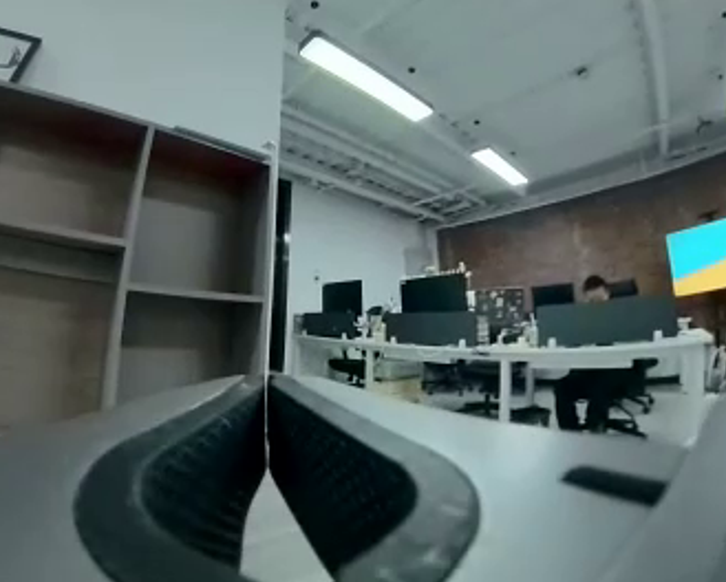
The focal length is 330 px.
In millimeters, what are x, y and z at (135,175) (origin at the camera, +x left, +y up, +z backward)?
(368, 181, -435)

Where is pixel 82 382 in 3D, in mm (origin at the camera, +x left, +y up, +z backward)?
(462, -191, -452)

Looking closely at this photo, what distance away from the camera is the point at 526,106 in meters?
2.945

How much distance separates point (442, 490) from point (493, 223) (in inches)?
218.67

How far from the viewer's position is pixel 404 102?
2.155 meters

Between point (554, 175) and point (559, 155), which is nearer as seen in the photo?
point (559, 155)

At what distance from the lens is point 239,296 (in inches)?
21.80

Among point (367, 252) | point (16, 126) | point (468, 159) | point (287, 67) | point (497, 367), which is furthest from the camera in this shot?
point (367, 252)

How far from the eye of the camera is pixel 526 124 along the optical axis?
326.0 centimetres

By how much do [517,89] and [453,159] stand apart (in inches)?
51.68

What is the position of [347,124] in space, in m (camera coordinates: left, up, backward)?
(0.086, 1.619, -3.032)

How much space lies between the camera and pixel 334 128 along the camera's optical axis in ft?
9.810

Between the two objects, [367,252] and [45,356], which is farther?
[367,252]

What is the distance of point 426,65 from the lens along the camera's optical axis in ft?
7.610

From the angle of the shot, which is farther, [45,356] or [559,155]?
[559,155]

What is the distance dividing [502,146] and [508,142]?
0.110 meters

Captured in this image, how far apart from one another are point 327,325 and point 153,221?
3.017 meters

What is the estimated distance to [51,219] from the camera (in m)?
0.402

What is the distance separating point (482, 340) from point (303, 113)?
2366mm

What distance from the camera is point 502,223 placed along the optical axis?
507.4 cm

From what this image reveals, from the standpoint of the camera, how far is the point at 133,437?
0.064m

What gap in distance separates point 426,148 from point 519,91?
119.0 centimetres

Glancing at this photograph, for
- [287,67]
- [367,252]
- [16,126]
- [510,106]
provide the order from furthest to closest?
[367,252] > [510,106] > [287,67] > [16,126]
